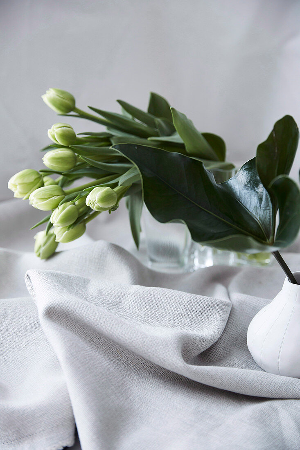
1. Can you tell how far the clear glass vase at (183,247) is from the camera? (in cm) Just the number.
104.1
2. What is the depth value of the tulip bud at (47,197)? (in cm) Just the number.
86.5
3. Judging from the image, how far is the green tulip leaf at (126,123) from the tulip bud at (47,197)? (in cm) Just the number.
18.0
